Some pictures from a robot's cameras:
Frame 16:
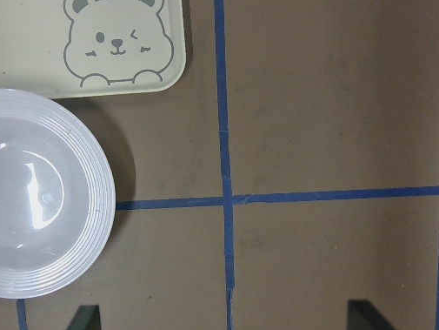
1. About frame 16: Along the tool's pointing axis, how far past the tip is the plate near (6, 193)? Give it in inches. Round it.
approximately 11 inches
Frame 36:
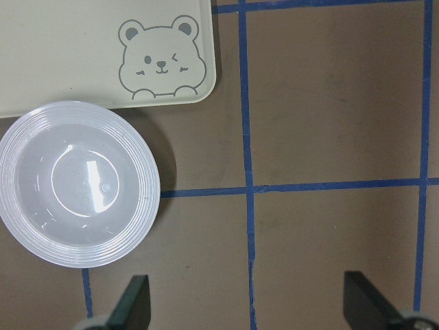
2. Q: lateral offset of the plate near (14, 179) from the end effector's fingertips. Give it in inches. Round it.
left: 11 inches
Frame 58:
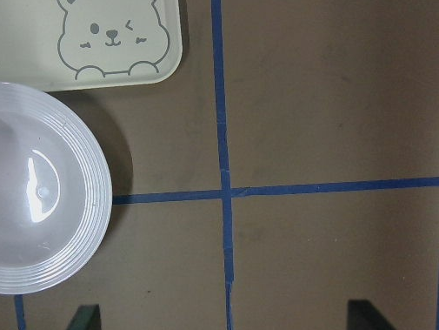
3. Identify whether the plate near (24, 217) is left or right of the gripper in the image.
left
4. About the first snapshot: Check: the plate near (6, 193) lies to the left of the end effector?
yes
